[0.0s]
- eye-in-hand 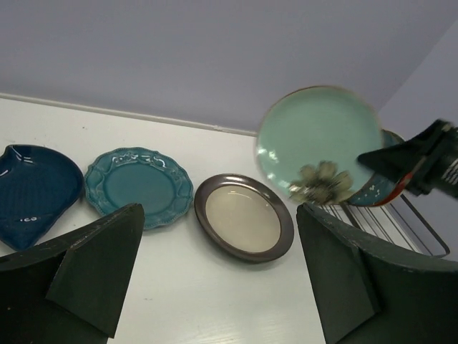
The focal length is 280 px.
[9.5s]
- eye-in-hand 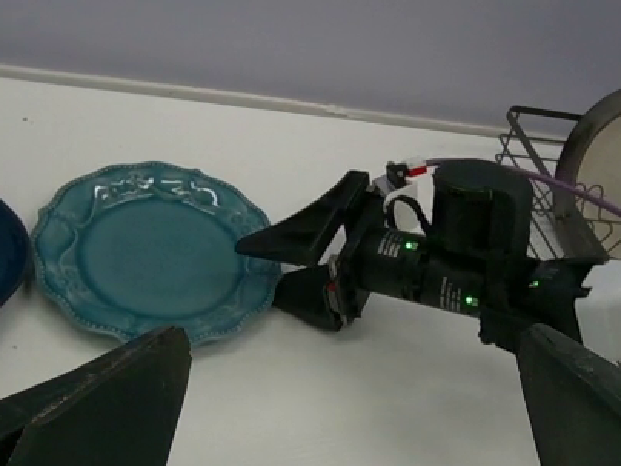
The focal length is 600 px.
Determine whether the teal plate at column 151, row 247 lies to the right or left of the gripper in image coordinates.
left
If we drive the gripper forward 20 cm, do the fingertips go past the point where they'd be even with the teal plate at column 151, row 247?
no
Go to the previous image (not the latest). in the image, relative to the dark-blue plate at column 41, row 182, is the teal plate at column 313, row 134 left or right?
right
